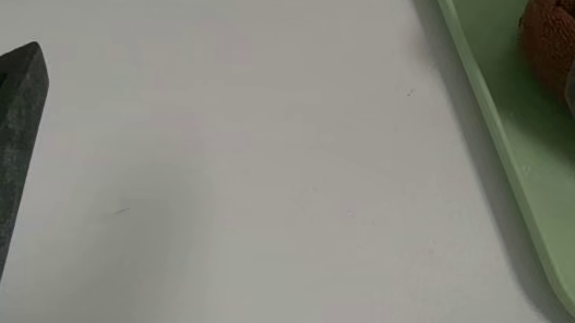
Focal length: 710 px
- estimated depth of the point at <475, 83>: 11.0 inches.
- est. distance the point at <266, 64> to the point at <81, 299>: 4.5 inches.
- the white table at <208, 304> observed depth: 9.8 inches.
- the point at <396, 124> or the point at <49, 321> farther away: The point at <396, 124>.
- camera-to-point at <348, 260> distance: 10.2 inches.
